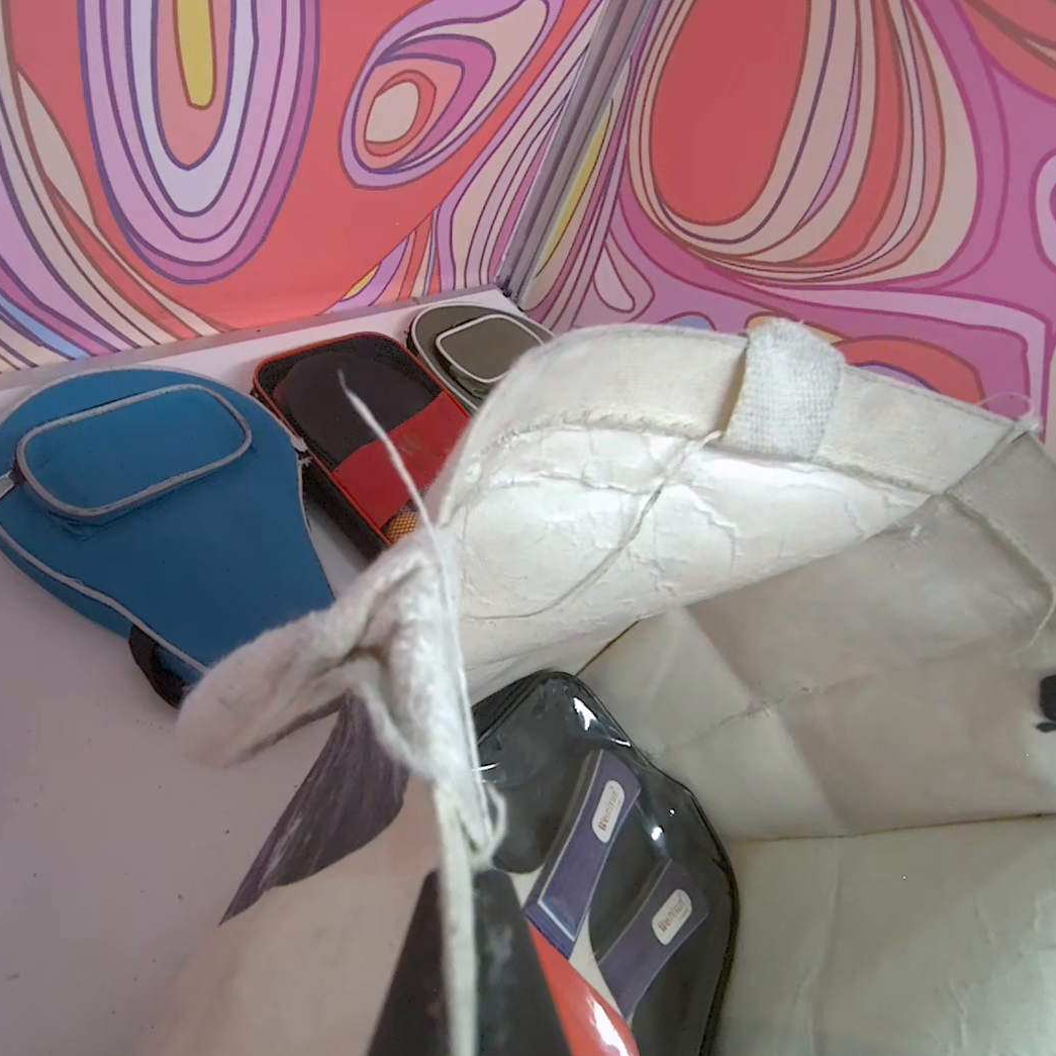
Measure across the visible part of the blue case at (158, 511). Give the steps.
Actual span ≈ 19.1 cm
Opposite edges: (44, 587), (283, 430)
Span in the image = √((283 - 44)² + (587 - 430)²) = 286 px
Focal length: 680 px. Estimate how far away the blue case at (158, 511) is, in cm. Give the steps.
Depth = focal length · actual span / span in the image = 680 · 19.1 / 286 = 45.4 cm
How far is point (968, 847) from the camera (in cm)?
28.2
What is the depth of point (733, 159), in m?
0.717
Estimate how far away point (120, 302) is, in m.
0.565
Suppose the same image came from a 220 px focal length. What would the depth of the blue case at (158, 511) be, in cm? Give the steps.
Depth = focal length · actual span / span in the image = 220 · 19.1 / 286 = 14.7 cm
